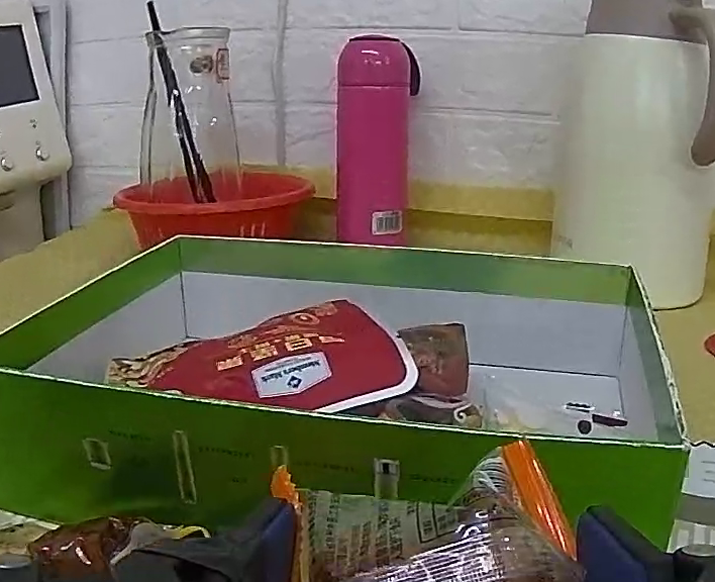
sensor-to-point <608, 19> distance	53 centimetres.
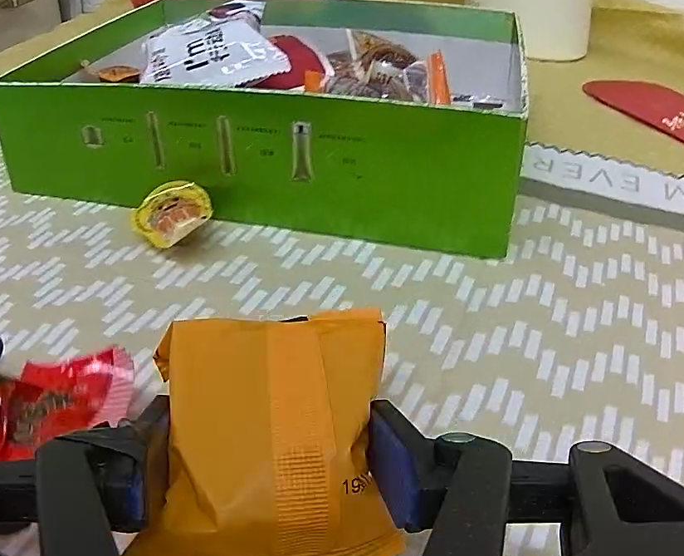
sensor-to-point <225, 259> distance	27 centimetres.
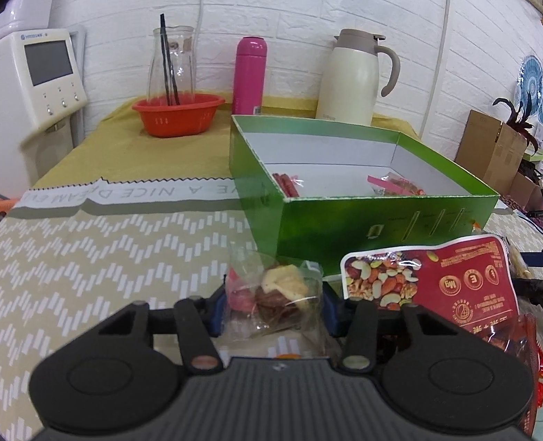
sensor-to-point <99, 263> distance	17 centimetres.
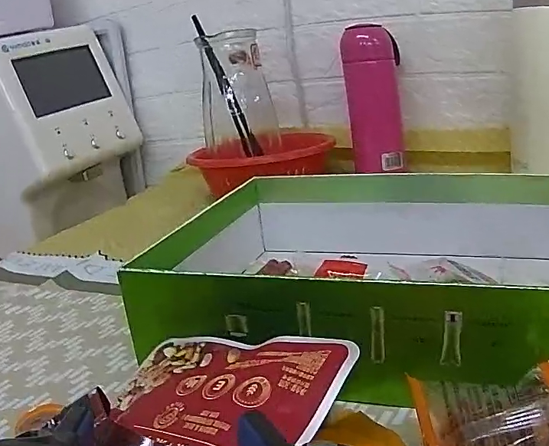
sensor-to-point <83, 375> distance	34 centimetres.
